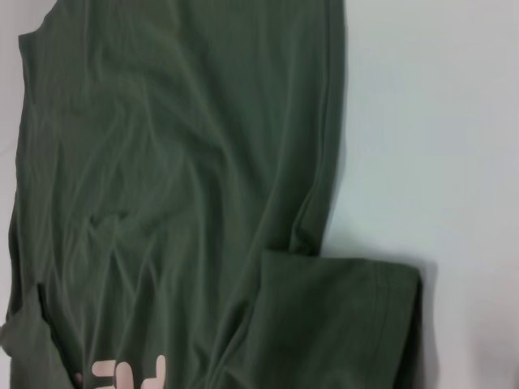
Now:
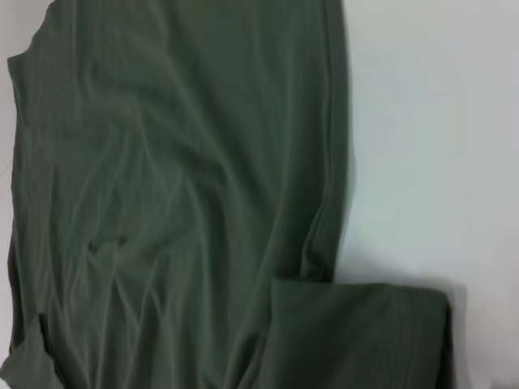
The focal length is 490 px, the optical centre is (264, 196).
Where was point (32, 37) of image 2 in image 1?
[45, 17]
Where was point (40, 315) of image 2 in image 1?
[39, 285]
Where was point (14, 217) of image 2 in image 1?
[17, 190]
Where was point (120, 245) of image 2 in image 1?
[120, 219]
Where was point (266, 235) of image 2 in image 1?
[260, 213]
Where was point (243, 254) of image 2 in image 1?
[238, 230]
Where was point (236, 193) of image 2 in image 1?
[234, 173]
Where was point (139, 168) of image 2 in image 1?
[144, 147]
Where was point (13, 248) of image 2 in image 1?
[14, 220]
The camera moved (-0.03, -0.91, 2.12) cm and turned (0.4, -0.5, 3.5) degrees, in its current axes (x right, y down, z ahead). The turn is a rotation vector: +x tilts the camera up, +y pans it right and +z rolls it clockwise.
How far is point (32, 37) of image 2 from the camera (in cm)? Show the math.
Same point in image 1: (45, 17)
Lens distortion: small
With the camera's turn undone = (45, 17) rotated by (-0.4, 0.5, -3.5) degrees = (40, 35)
Parallax in x = 40 - 32 = 8 px, too small to triangulate
Depth by eye ≈ 64.9 cm
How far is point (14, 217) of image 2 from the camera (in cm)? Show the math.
Same point in image 1: (17, 190)
Lens distortion: small
With the camera's turn undone = (17, 190) rotated by (-0.4, 0.5, -3.5) degrees = (23, 208)
Parallax in x = 23 - 14 = 9 px, too small to triangulate
Depth by eye ≈ 59.7 cm
